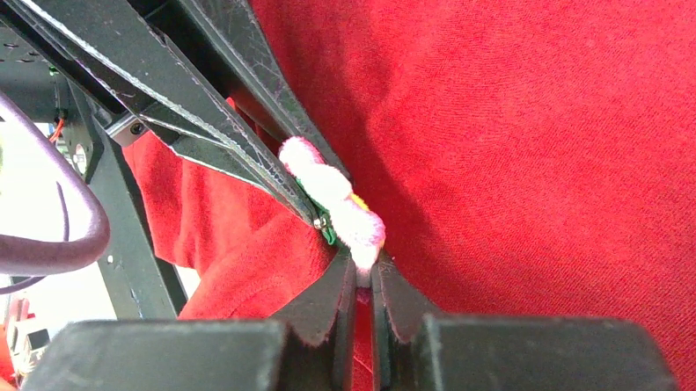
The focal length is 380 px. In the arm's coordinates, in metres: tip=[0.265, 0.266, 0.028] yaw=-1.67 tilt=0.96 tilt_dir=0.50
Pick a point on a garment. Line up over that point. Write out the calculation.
Garment: at (532, 123)
Going straight down, the gripper lands at: (385, 250)
Offset right in the image ≈ 0.058 m
Offset up in the image ≈ 0.048 m
Image right, in the arm's axes = (cos(yaw), sin(yaw)) = (cos(-1.67), sin(-1.67)) = (-0.099, -0.995)
Image up, in the arm's axes = (-sin(yaw), cos(yaw)) = (0.995, -0.099)
Move = offset right × image right + offset up × image up = 0.058 × (-0.099, -0.995) + 0.048 × (0.995, -0.099) = (0.042, -0.062) m
New position = tip + move = (0.265, 0.266) + (0.042, -0.062) = (0.307, 0.204) m
Length of the move = √(0.042² + (-0.062)²) = 0.075 m
Lined up already (within 0.02 m)? 0.075 ≥ 0.02, so no
